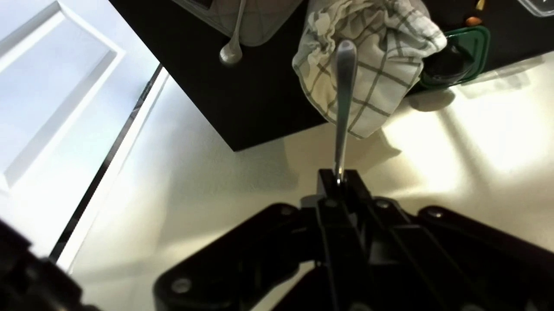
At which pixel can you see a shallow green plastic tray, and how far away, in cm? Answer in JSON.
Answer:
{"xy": [480, 42], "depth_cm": 44.1}

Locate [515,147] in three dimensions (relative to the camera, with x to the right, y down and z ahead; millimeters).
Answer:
(294, -11, 394)

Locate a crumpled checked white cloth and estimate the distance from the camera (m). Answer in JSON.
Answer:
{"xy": [376, 82], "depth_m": 0.354}

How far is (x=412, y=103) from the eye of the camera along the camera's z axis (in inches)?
20.05

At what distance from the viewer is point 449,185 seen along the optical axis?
399mm

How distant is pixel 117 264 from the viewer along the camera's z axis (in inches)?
23.05

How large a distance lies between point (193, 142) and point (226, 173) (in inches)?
6.62

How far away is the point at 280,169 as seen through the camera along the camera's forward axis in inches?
21.66

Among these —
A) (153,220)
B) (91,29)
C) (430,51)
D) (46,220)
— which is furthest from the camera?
(91,29)

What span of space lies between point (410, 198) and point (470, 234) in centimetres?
32.4

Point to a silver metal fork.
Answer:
(343,104)

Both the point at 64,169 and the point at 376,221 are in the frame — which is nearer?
the point at 376,221

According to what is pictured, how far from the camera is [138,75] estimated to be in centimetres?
107.7

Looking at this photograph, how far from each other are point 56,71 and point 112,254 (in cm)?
57.0

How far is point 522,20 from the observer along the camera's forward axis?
421mm

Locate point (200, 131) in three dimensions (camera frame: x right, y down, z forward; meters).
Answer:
(-0.185, -0.058, 0.746)

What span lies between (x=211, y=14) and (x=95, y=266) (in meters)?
0.52

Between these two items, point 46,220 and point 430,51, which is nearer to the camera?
point 430,51

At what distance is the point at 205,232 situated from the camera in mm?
536

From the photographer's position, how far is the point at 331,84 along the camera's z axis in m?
0.37
